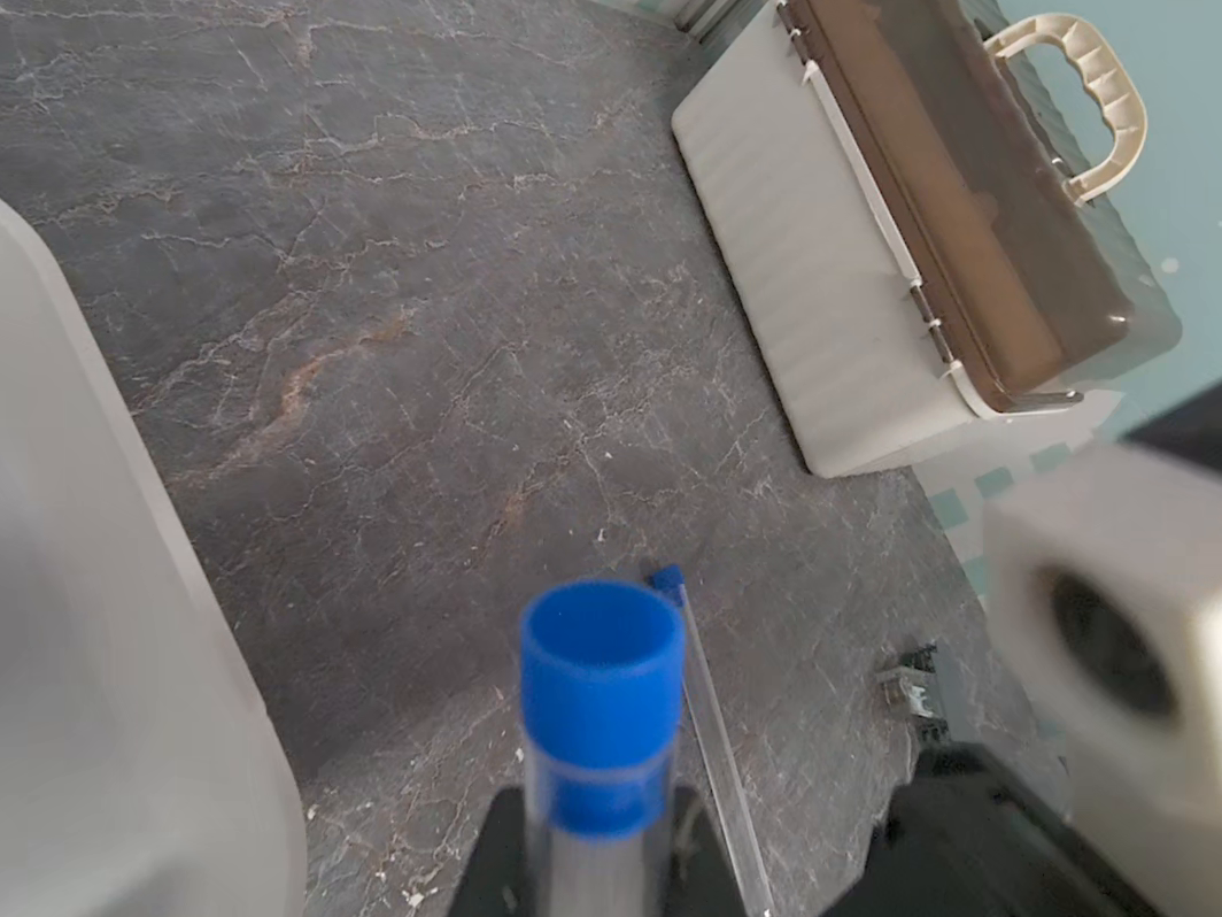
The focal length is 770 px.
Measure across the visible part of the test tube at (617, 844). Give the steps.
Actual size ≈ 1.4 cm
Opposite edges: (528, 844), (667, 844)
Size in pixels = 667 - 528 = 139 px
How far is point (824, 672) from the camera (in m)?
0.465
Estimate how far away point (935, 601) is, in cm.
58.5
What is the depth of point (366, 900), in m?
0.260
